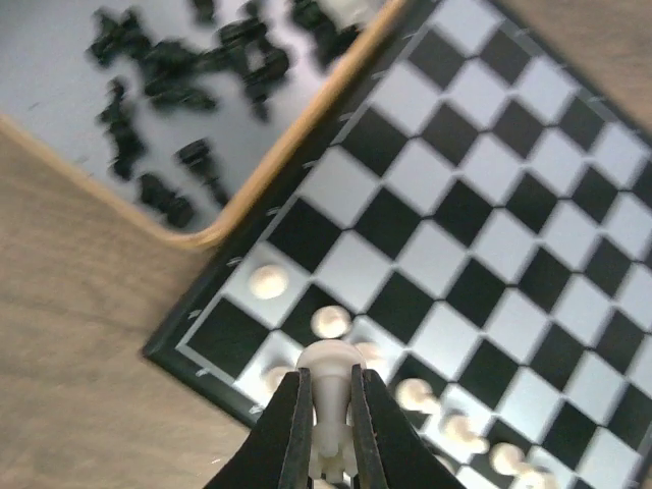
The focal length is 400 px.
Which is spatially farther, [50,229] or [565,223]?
[565,223]

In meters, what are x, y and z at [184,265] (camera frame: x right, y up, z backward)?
(-0.076, -0.009, -0.208)

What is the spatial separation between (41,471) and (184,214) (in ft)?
0.460

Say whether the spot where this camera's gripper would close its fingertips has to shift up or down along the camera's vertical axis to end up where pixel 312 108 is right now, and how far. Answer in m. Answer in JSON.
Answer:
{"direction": "up", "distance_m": 0.094}

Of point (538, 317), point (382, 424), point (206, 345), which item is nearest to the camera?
point (382, 424)

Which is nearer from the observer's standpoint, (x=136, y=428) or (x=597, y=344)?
(x=136, y=428)

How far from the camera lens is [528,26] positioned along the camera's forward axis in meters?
0.242

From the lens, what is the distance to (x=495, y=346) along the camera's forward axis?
22.1 cm

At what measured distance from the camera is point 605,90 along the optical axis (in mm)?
270

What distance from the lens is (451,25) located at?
9.13 inches

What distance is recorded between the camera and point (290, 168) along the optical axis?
0.207m

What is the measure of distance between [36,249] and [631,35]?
396 mm

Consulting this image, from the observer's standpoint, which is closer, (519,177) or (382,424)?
(382,424)

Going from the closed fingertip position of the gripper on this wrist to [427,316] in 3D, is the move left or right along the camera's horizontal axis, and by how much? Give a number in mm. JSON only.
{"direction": "right", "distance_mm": 52}

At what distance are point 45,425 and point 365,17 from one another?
0.275m

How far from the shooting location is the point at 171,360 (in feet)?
0.618

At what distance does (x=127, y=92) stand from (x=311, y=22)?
10.7 cm

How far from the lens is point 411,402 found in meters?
0.204

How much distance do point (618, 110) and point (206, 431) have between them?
0.310m

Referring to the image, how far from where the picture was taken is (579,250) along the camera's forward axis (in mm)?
237

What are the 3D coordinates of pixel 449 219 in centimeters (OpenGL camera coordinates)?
(6.6, 1.6, -22.2)

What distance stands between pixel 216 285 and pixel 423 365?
0.115 meters

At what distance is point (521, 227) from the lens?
0.755 ft

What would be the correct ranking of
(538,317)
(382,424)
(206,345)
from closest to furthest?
(382,424) → (206,345) → (538,317)

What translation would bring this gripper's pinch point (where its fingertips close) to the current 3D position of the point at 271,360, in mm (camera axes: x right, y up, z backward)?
(-30, -21, -102)

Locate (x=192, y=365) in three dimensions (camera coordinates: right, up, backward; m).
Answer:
(-0.066, -0.056, -0.190)

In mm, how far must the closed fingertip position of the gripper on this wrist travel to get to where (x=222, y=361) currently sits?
113
